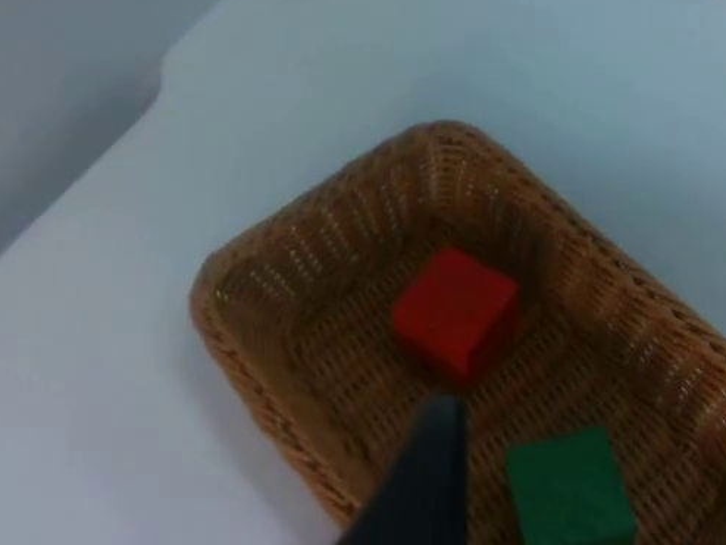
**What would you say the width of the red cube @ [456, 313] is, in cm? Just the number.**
6

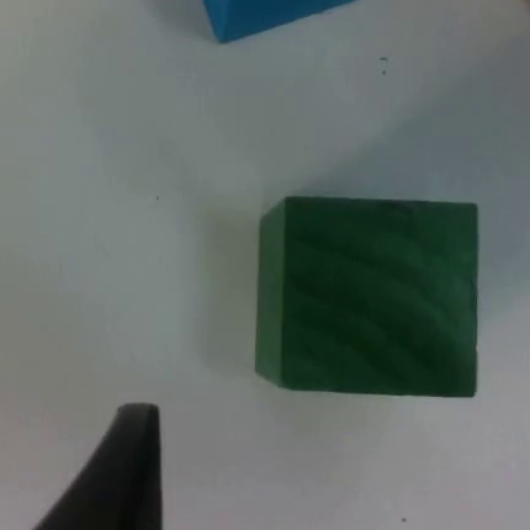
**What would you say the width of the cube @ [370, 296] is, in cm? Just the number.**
6

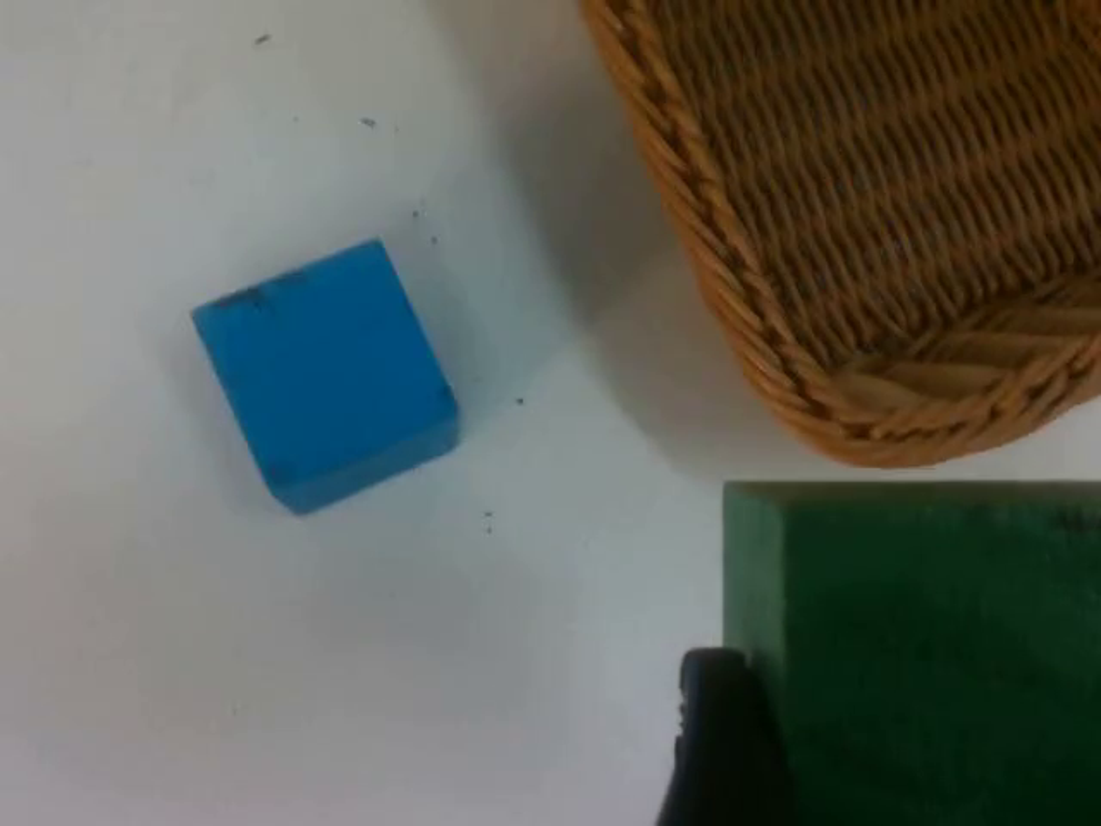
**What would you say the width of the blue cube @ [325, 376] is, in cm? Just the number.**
5

